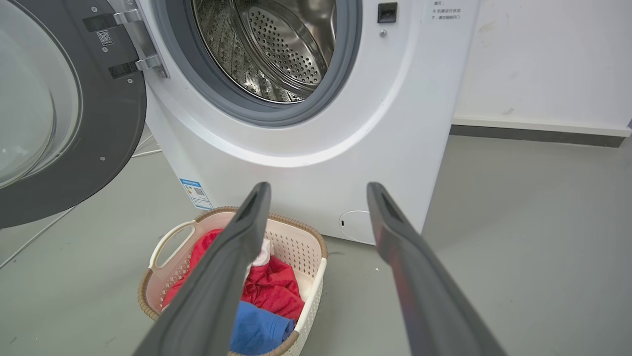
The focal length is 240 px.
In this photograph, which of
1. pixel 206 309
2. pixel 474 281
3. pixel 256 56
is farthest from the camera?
pixel 256 56

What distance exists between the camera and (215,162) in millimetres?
553

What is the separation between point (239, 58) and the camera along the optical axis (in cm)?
70.4

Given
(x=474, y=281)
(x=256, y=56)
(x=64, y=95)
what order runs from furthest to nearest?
(x=256, y=56) > (x=474, y=281) > (x=64, y=95)

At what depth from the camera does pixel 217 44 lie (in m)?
0.640

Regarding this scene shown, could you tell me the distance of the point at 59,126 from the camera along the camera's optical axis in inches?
14.84

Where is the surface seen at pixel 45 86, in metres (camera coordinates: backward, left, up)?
(-0.342, 0.398, 0.131)

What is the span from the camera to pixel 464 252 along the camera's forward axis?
560mm

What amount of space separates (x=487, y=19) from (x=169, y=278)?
3.463ft

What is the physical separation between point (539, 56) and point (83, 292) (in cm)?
141.7

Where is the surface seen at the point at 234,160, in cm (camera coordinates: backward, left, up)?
(-52.3, 17.0, 3.2)

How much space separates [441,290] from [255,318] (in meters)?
0.342

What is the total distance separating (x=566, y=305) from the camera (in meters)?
0.443

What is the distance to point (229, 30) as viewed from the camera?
2.234 feet

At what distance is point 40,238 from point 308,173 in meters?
0.939

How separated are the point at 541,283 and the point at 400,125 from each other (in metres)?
0.473

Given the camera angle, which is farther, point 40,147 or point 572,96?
point 572,96

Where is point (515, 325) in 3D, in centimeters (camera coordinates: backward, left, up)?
(-43.3, -37.5, -27.9)

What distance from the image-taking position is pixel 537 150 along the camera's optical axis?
2.648 ft

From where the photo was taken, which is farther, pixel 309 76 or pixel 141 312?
pixel 309 76

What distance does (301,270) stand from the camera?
0.527 metres

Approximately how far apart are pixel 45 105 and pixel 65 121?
0.034 m

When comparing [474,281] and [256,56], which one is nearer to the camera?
[474,281]
